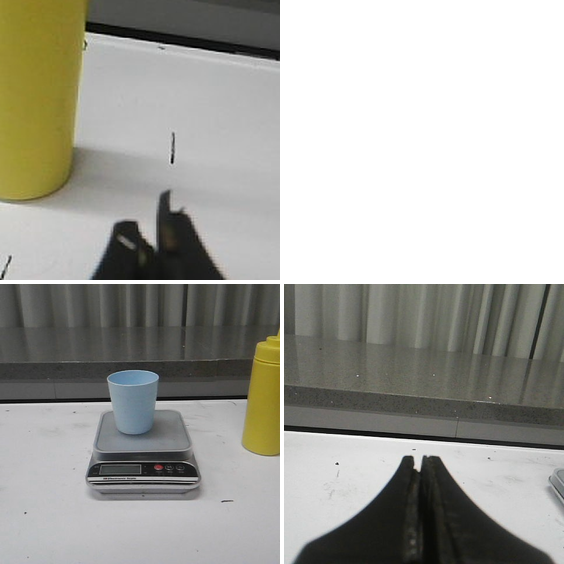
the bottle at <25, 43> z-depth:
31.9 cm
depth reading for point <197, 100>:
50.9 cm
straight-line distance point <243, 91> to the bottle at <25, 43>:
25.6 cm
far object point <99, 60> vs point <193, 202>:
Point <99, 60>
